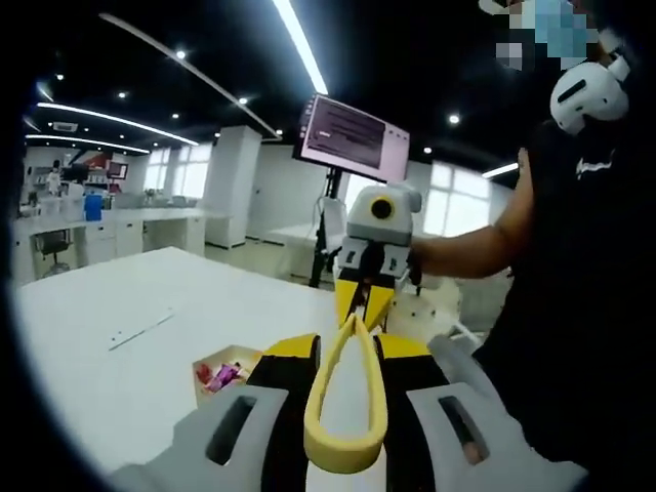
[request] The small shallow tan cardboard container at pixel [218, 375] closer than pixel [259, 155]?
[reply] yes
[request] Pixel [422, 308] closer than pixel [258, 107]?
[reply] yes
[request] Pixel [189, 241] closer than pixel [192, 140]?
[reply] yes
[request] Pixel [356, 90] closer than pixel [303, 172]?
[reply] yes
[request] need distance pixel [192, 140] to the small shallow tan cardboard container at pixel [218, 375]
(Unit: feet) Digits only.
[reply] 21.0
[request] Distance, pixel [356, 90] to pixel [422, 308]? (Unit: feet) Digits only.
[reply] 10.4
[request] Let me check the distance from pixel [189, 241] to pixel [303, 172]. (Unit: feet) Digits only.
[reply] 9.6
